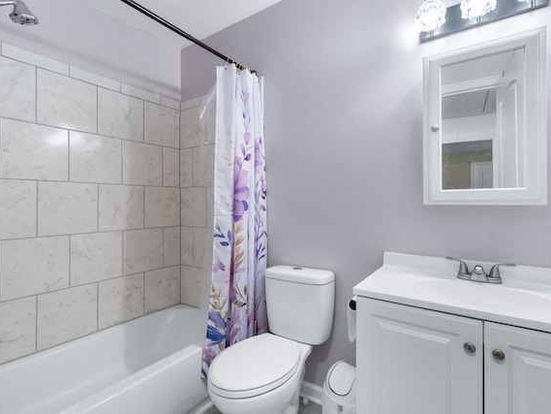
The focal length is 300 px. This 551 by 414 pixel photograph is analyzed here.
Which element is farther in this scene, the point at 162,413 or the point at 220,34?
the point at 220,34

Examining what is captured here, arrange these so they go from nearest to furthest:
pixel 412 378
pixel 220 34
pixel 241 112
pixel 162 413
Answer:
pixel 412 378, pixel 162 413, pixel 241 112, pixel 220 34

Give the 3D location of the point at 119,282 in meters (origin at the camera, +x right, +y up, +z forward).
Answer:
(-1.06, -0.51, 1.98)

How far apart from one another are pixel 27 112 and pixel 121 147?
0.53 m

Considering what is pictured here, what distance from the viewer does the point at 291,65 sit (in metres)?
1.85

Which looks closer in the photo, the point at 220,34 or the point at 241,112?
the point at 241,112

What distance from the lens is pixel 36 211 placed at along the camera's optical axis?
1.59 m

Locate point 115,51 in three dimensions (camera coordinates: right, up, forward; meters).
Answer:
(-1.09, 1.06, 2.00)

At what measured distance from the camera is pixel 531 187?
120 centimetres

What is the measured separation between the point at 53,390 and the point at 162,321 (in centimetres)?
72

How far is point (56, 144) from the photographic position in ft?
5.46

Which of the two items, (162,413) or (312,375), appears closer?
(162,413)

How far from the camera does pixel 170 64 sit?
2.37 metres

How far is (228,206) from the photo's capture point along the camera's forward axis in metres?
1.68

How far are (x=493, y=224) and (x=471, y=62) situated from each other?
0.71 metres

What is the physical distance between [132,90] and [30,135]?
733 mm

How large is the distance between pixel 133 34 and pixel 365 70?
1.67m

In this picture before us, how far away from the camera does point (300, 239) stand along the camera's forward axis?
1833mm

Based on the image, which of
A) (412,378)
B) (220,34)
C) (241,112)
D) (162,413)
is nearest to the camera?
(412,378)

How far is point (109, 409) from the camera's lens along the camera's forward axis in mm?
1210

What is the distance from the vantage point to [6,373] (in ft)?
4.71

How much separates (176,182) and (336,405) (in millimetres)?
1845

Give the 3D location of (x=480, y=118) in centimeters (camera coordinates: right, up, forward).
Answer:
(89, 38, 132)
